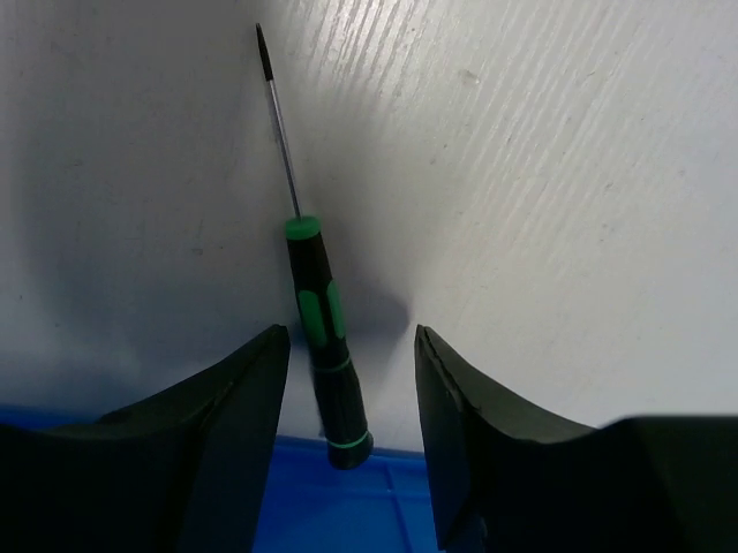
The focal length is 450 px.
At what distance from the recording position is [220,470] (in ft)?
0.27

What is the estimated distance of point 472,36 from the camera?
0.373ft

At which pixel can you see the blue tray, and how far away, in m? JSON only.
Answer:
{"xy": [346, 507], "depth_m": 0.169}

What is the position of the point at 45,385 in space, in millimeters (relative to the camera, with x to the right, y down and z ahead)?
(-104, 33, 143)

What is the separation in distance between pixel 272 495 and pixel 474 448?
11.9 centimetres

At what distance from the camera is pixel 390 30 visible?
109 millimetres

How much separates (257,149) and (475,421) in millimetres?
86

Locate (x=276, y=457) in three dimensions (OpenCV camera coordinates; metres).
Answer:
(-0.036, 0.068, 0.176)

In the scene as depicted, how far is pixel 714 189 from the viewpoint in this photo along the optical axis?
0.510ft

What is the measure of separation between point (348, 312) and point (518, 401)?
75 millimetres

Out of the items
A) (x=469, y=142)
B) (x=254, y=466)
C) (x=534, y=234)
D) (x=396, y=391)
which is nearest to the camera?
(x=254, y=466)

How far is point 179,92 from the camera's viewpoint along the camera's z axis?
0.352 feet

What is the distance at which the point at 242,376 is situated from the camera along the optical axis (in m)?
0.10

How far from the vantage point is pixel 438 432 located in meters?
0.10

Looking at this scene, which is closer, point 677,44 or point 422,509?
point 677,44

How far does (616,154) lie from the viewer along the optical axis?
140 millimetres

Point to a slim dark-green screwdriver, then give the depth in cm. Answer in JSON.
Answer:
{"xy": [317, 311], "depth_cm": 13.7}

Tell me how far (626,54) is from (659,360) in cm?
13.8

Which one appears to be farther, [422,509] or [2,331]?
[422,509]
